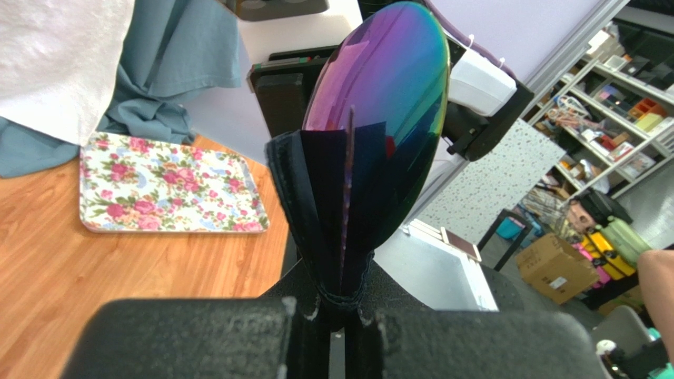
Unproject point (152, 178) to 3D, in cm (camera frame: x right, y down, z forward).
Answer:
(-32.9, -2.5, 59.0)

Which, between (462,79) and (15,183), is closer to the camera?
(462,79)

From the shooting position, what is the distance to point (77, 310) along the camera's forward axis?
1.305 feet

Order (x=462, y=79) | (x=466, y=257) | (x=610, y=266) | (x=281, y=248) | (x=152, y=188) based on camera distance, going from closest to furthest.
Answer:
(x=462, y=79), (x=152, y=188), (x=281, y=248), (x=466, y=257), (x=610, y=266)

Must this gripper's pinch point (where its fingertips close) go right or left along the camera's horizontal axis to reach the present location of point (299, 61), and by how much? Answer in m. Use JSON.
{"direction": "left", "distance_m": 0.020}

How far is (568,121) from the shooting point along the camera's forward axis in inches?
172.76

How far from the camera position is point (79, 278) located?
423 millimetres

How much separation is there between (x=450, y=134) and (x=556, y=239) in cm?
326.2

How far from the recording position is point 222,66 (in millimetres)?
637

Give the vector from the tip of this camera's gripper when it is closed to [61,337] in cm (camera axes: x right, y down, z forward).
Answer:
(-30.8, 14.1, 22.4)

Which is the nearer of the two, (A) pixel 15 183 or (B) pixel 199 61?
(A) pixel 15 183

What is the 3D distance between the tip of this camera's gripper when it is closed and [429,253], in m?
0.843

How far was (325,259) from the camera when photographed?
8.1cm

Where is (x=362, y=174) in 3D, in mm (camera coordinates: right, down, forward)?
(5, -4, 79)

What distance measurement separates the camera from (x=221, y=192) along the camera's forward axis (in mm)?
659

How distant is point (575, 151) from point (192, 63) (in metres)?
5.003

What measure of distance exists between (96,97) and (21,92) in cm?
9.0

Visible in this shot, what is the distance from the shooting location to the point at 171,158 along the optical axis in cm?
64.7

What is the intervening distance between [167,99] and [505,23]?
0.676 meters

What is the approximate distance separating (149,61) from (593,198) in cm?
446.8

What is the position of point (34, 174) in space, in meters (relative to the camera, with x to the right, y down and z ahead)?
(-0.441, -0.026, 0.485)

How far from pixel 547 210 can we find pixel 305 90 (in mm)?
4389

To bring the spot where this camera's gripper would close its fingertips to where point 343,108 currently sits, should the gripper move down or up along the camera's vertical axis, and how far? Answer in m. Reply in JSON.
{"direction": "up", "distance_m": 0.040}

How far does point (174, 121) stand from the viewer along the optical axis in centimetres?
67.0

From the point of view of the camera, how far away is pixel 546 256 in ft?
10.147

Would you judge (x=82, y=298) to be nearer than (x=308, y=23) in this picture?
No

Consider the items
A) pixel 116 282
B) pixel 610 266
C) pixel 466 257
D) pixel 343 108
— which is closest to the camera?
pixel 343 108
